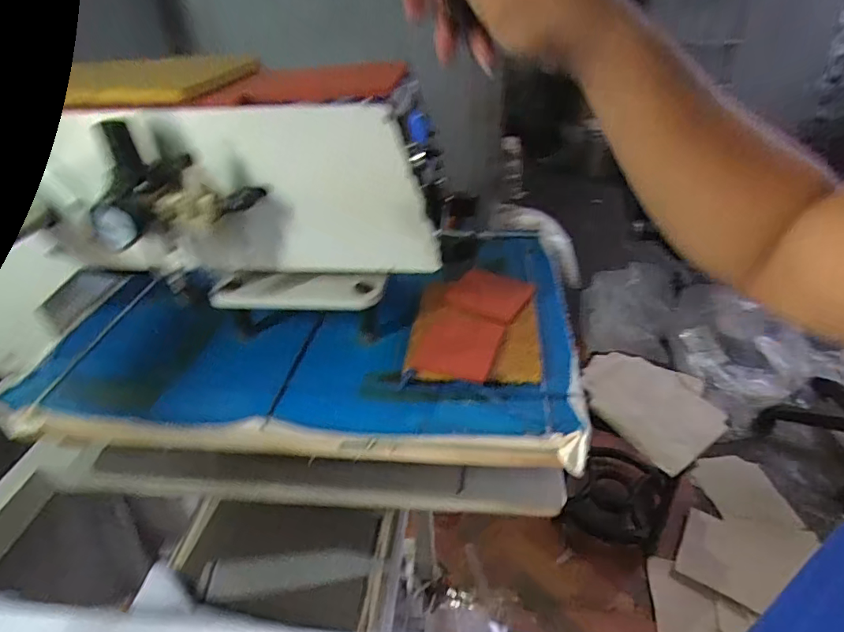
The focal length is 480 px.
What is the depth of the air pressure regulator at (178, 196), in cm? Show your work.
Endpoints: (98, 124), (262, 199)
Actual size ≈ 15.6 cm
Apparent size = sqrt((262 - 98)^2 + (199 - 124)^2) = 180 px
Depth = focal length * actual size / apparent size = 480 * 15.6 / 180 = 41.6 cm
